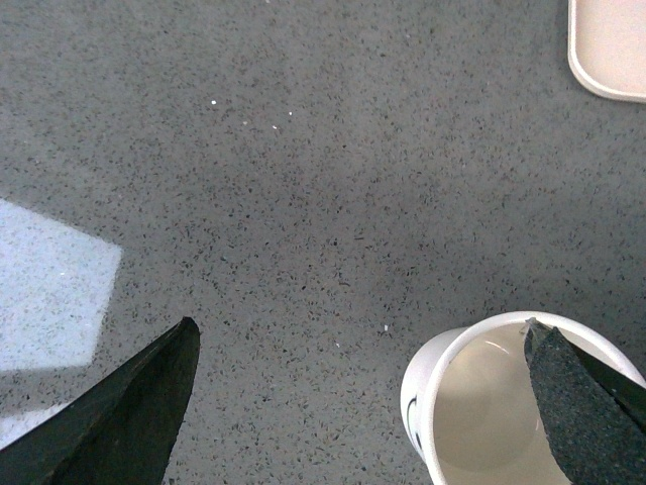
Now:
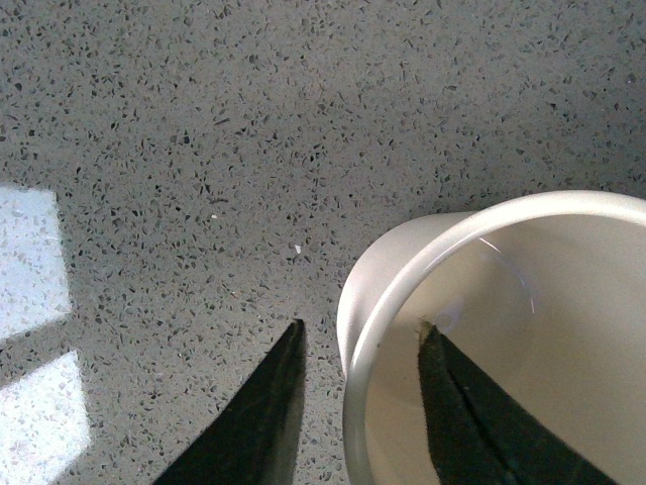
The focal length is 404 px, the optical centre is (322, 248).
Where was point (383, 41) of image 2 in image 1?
[465, 217]
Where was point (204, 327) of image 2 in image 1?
[312, 362]
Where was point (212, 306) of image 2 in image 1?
[321, 349]
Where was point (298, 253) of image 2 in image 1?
[385, 330]
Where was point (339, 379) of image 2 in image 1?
[392, 425]
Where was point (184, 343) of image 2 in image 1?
[296, 368]
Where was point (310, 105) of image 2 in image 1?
[414, 242]
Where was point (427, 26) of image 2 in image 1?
[494, 215]
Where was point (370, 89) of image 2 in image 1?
[453, 242]
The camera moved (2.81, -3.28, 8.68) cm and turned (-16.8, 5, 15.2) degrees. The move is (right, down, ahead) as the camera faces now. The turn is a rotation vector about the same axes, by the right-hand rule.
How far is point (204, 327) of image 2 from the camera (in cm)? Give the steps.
Same point in image 1: (312, 362)
Lens distortion: small
Without the rotation = (312, 362) rotated by (16.8, -5, -15.2) degrees = (292, 245)
Disparity in x = 292 - 204 = 88 px
Pixels from centre = 292 - 322 = -30 px
Depth = (focal length × move right - pixels from centre × move ahead) / disparity = (404 × 2.81 - (-30) × 8.68) / 88 = (1135.24 - (-260.4)) / 88 = 1395.64 / 88 = 15.9 cm
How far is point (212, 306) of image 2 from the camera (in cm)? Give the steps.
Same point in image 1: (321, 349)
Lens distortion: small
Without the rotation = (321, 349) rotated by (16.8, -5, -15.2) degrees = (297, 231)
Disparity in x = 297 - 212 = 85 px
Pixels from centre = 297 - 322 = -25 px
Depth = (focal length × move right - pixels from centre × move ahead) / disparity = (404 × 2.81 - (-25) × 8.68) / 85 = (1135.24 - (-217)) / 85 = 1352.24 / 85 = 15.9 cm
